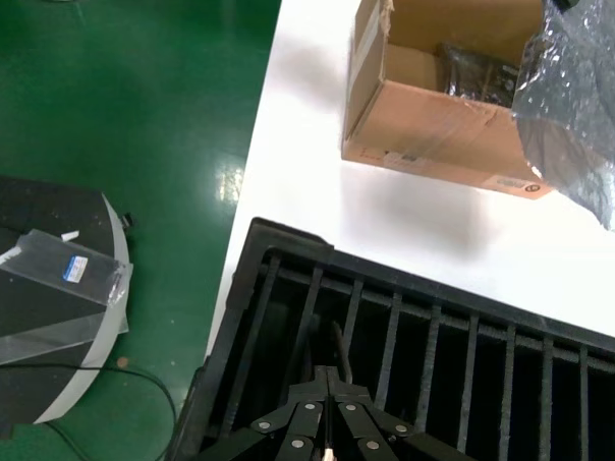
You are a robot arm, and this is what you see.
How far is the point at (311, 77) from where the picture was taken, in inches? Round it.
24 inches
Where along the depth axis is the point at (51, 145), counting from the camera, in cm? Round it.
117 centimeters
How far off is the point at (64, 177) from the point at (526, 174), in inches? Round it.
46 inches
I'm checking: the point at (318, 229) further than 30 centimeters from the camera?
yes
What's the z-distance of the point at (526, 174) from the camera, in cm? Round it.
54 centimeters
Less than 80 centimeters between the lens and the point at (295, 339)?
yes
